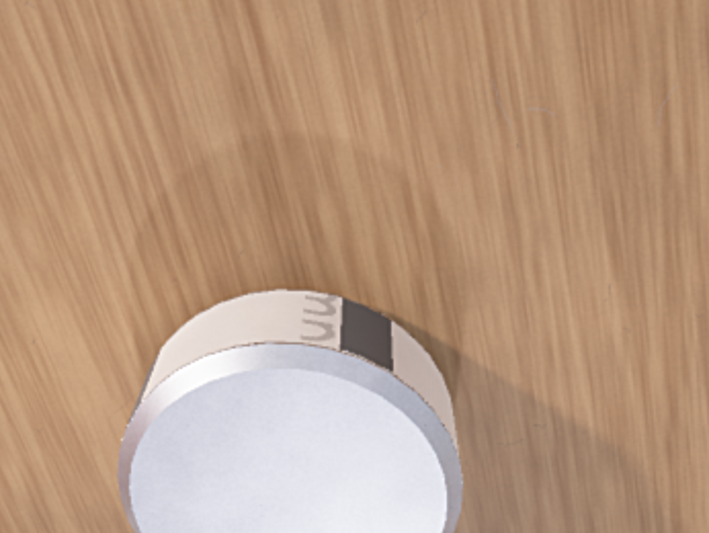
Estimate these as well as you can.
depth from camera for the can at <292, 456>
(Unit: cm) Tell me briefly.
21.4 cm, roughly.
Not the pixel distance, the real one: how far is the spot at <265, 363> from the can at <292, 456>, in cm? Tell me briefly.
My estimate is 2.5 cm.
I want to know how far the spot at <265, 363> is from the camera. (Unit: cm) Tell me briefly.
I'd estimate 20.4 cm.
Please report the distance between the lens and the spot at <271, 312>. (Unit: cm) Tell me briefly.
I'd estimate 21.8 cm.
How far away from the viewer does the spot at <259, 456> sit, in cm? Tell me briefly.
I'd estimate 21.4 cm.
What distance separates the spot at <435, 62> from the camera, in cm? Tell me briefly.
Depth: 20.9 cm.
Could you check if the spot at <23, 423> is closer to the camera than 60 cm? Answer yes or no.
yes
